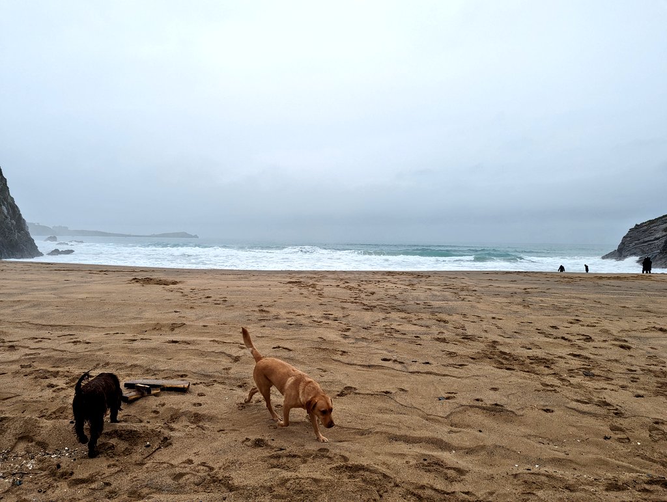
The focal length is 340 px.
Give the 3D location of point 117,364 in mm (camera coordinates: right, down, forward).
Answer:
(-2886, 1515, 4570)

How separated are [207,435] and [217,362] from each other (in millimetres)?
1783

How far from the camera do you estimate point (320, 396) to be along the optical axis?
9.71 ft

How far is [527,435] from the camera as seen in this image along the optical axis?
10.6ft

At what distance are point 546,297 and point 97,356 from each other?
11432 mm

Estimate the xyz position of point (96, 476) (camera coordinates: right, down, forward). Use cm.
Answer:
(-172, 165, 249)

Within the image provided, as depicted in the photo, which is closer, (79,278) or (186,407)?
(186,407)

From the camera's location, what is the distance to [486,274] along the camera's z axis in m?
19.1

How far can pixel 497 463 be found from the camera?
9.30 ft

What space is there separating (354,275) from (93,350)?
44.5 feet

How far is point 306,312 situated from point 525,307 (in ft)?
19.0

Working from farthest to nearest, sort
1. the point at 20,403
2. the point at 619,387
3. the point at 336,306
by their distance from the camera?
the point at 336,306, the point at 619,387, the point at 20,403

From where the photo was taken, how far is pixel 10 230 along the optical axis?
34000 millimetres

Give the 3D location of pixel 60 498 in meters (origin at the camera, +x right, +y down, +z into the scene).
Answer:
(-1.81, 1.64, 2.27)

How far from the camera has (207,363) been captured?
15.5 feet

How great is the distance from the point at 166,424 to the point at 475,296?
954 centimetres

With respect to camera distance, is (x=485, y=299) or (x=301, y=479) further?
(x=485, y=299)

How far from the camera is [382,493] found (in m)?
2.42

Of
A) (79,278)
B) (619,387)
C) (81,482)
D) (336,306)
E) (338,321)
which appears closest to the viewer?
(81,482)

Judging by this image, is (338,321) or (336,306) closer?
(338,321)

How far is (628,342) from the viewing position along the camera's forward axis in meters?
6.10

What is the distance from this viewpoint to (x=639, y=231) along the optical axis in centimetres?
3578

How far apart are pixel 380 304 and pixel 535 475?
6.51m
